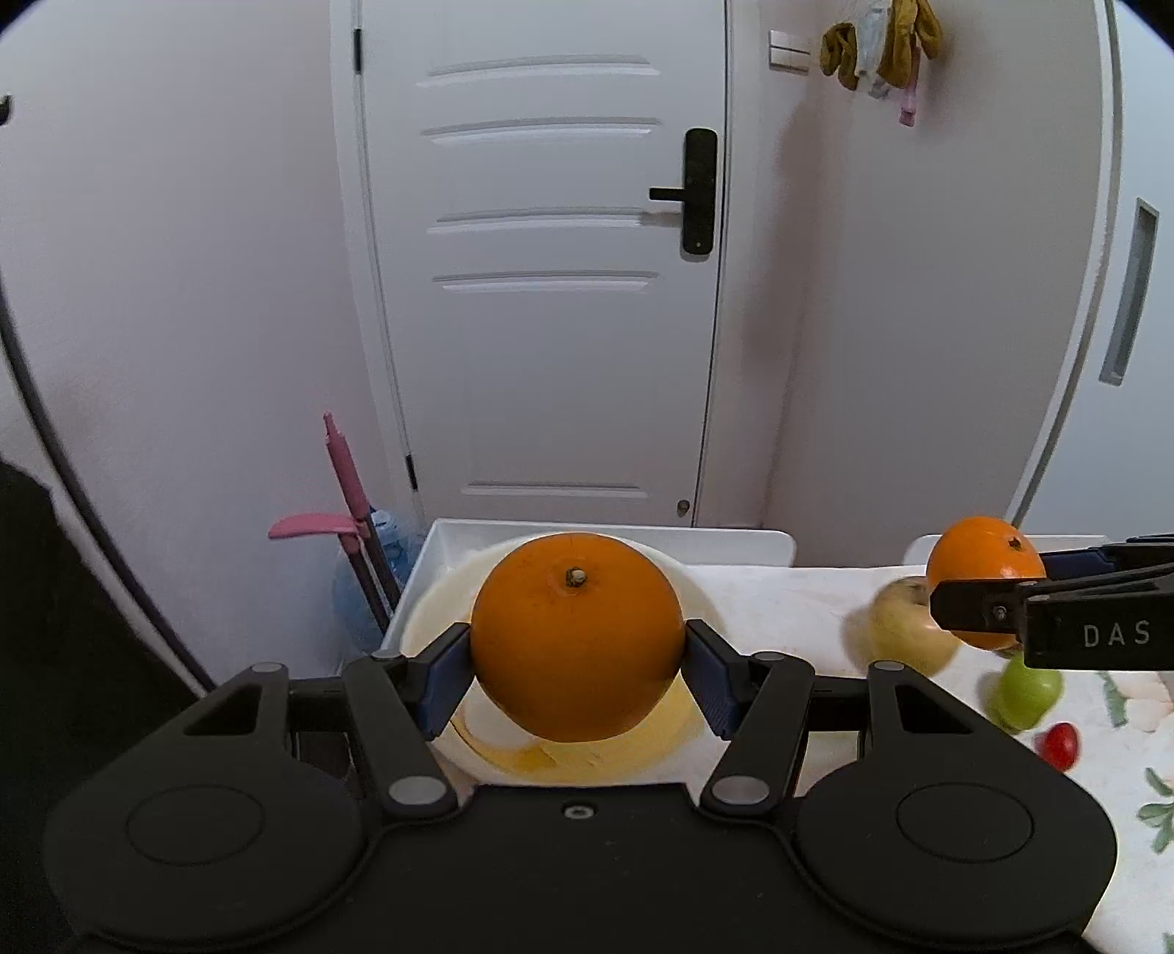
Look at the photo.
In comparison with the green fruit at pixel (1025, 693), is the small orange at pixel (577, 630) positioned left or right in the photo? Left
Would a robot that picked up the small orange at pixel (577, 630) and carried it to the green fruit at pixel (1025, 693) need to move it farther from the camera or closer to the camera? Farther
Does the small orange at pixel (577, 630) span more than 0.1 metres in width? No
